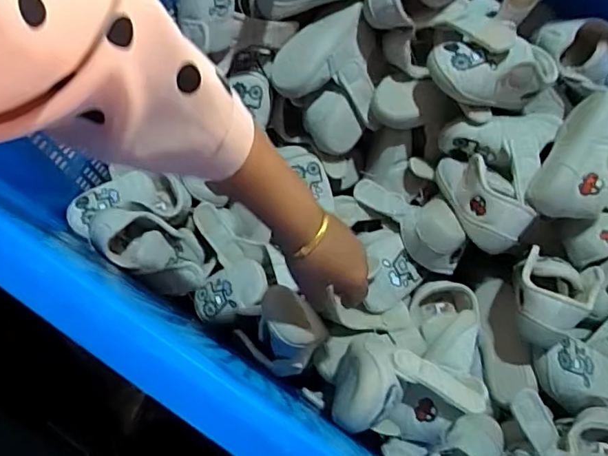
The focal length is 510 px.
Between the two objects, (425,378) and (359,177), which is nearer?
(425,378)

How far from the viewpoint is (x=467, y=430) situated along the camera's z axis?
1.844 ft

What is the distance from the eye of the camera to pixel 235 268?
24.50 inches

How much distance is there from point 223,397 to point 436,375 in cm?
33.1

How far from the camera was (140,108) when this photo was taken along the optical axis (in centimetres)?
28.0

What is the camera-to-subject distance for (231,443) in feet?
0.69

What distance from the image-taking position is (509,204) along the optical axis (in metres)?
0.56

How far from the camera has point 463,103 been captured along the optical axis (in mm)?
603

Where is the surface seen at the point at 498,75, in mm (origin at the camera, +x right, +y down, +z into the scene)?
(215, -169, 575)

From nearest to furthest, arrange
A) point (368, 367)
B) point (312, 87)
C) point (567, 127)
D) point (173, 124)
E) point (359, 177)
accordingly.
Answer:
1. point (173, 124)
2. point (368, 367)
3. point (567, 127)
4. point (312, 87)
5. point (359, 177)

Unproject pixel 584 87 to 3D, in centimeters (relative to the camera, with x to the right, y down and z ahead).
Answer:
(33.8, -17.0, 63.2)

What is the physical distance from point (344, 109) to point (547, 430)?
43.5 centimetres

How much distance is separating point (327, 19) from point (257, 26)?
87mm

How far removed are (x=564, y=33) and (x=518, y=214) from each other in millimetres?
238

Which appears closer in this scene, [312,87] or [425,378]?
[425,378]

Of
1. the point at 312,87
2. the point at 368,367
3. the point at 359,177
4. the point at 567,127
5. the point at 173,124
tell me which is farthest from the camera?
the point at 359,177

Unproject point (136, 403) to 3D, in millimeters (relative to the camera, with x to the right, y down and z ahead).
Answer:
(-152, 159, 452)

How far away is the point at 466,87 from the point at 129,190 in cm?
41.8

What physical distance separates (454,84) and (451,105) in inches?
2.69

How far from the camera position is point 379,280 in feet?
2.00

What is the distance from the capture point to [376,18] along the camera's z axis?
0.60m

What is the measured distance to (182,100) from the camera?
290 mm

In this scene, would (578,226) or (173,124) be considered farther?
(578,226)
